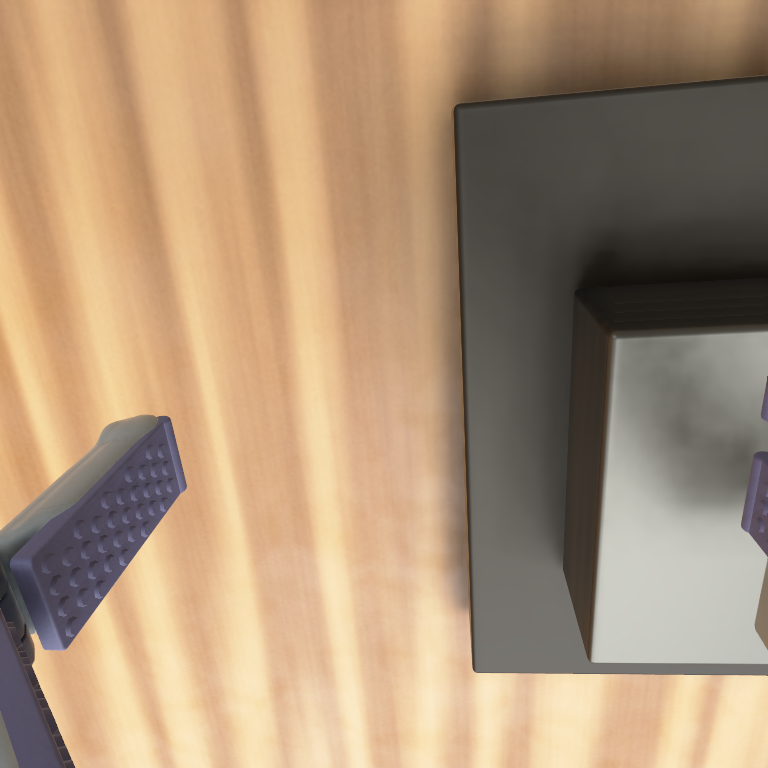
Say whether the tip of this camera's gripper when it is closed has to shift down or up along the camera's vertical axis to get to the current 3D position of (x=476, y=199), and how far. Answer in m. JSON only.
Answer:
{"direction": "up", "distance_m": 0.067}

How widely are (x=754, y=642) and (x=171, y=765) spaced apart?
1.057 ft

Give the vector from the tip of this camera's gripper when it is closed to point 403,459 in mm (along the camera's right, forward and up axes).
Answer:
(-6, 130, -20)

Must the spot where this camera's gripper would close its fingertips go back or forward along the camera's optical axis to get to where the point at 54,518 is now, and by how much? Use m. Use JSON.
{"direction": "back", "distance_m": 0.031}

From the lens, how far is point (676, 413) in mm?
155

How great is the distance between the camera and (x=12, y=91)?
0.214 meters

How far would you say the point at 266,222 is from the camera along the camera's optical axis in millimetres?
224

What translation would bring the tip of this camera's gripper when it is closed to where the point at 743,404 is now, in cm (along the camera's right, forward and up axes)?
(7.5, 2.4, 0.7)

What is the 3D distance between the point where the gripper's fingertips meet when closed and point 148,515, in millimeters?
64

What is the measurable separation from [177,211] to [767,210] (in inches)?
7.64

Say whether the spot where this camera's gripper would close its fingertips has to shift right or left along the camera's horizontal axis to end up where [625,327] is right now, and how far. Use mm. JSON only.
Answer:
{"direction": "right", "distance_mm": 45}

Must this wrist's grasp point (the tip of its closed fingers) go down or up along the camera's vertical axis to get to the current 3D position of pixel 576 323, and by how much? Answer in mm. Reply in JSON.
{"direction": "up", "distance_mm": 31}

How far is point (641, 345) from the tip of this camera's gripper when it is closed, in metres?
0.056

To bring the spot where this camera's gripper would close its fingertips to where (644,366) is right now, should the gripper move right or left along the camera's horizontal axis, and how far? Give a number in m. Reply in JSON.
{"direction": "right", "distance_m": 0.050}

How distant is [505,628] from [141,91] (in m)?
0.242

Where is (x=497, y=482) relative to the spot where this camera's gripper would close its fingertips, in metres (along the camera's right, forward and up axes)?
(0.026, 0.090, -0.023)

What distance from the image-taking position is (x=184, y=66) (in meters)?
0.206

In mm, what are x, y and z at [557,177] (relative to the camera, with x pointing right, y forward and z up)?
(50, 177, 60)

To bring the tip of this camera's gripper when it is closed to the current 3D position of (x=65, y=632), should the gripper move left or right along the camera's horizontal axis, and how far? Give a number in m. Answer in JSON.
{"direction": "left", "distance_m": 0.065}

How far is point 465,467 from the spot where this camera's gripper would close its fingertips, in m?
0.094
